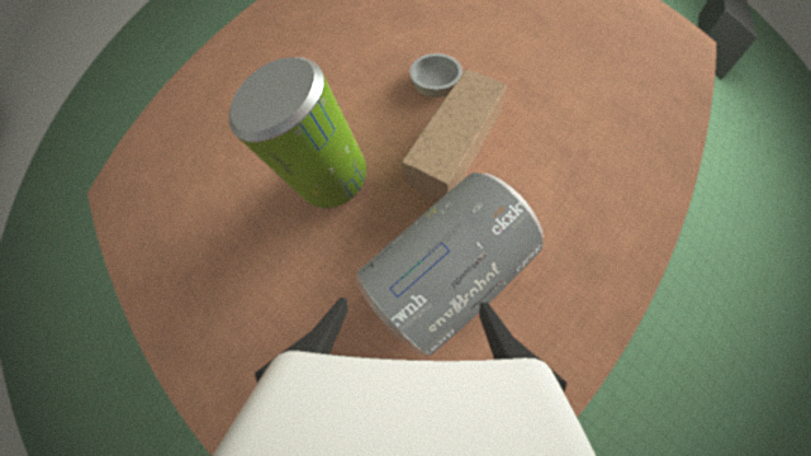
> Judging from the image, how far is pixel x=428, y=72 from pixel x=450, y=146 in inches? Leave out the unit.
5
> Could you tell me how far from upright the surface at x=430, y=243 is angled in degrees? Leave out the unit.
70
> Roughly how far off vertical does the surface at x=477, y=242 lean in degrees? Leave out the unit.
82
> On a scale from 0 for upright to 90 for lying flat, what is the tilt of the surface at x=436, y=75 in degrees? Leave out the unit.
90
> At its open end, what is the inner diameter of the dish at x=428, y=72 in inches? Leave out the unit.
2
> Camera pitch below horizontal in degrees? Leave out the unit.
73
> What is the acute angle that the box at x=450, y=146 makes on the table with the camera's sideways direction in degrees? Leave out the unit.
59
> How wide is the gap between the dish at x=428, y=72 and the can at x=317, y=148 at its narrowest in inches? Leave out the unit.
3
